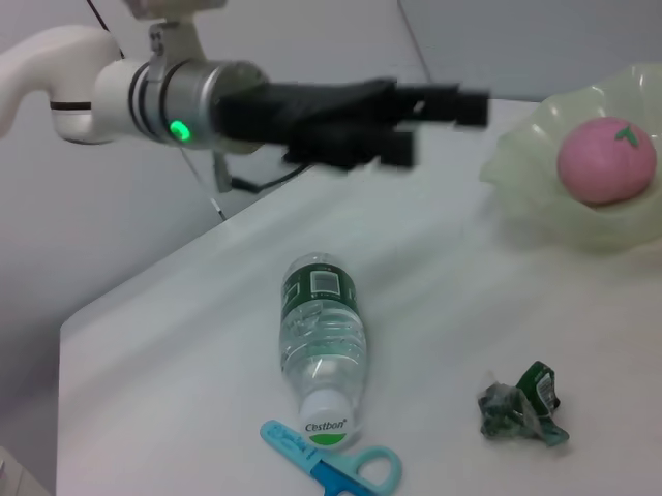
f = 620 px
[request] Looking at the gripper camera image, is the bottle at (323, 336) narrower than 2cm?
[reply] No.
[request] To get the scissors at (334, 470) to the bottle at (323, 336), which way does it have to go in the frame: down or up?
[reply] up
